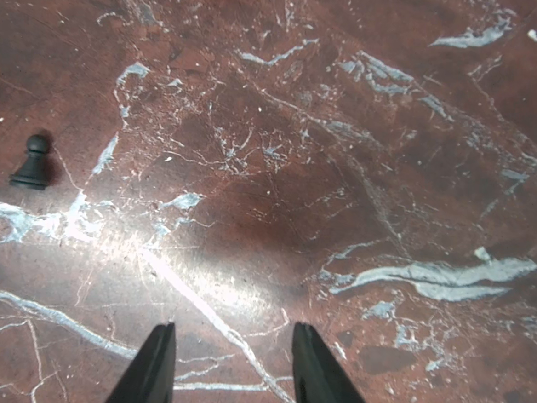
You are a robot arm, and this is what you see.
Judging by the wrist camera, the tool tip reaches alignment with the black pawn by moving up.
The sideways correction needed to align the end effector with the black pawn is 9 centimeters to the left.
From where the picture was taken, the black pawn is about 15 centimeters away.
